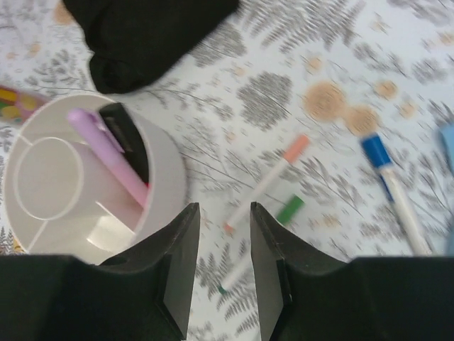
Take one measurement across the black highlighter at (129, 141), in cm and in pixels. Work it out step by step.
Actual span ≈ 1.6 cm
Endpoints: (122, 146), (140, 135)
Span in the image = √((140 - 122)² + (146 - 135)²) = 21 px
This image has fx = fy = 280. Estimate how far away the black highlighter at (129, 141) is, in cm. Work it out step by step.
Depth = focal length × actual span / span in the image = 280 × 1.6 / 21 = 21.3 cm
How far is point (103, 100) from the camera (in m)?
0.235
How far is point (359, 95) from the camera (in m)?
0.272
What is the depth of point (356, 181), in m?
0.265
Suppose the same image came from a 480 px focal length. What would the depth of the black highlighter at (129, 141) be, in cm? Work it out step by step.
Depth = focal length × actual span / span in the image = 480 × 1.6 / 21 = 36.6 cm
